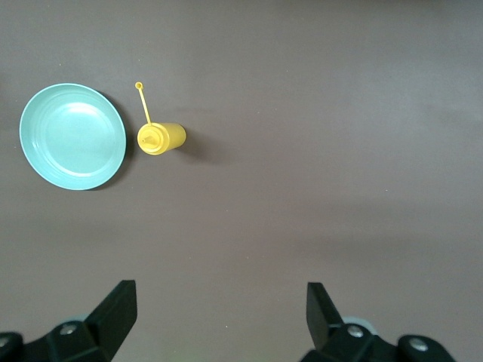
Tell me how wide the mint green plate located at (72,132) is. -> 19.8 centimeters
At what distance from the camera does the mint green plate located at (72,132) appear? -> 55.8 centimeters
